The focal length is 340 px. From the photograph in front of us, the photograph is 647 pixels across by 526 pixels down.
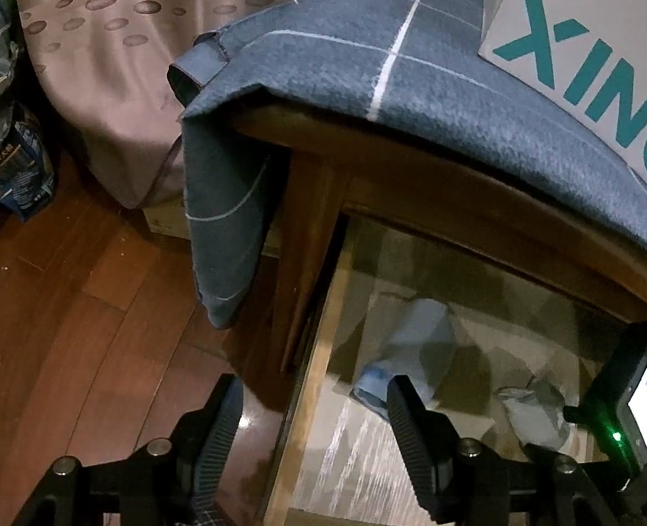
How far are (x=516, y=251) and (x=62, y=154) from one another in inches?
36.98

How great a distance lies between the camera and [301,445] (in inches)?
6.74

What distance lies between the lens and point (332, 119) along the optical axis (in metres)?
0.094

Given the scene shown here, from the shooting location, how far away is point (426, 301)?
0.261 meters

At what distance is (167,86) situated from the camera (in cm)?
38.4

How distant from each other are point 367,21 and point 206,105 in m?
0.075

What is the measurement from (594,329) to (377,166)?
0.427m

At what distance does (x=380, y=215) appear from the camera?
0.561 ft

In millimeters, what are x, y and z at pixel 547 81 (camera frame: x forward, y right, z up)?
(110, 98, 82)

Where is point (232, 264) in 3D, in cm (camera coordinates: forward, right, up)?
(21.6, -5.9, -0.1)

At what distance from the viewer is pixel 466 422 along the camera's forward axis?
257mm

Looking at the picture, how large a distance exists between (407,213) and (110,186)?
1.926 feet

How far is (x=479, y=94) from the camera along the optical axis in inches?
3.13

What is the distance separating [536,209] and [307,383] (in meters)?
0.152

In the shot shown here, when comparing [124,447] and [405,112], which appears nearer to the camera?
[405,112]

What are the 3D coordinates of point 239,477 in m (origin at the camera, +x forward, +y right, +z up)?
(0.409, -0.120, -0.308)

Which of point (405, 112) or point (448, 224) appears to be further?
point (448, 224)

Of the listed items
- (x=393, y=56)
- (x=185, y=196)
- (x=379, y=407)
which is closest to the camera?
(x=393, y=56)

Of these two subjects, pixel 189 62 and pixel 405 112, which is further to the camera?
pixel 189 62

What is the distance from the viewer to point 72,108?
0.368 m

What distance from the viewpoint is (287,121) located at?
0.314 feet

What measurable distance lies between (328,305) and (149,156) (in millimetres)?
353

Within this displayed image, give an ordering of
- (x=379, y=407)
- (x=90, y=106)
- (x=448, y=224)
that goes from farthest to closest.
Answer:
(x=90, y=106)
(x=379, y=407)
(x=448, y=224)
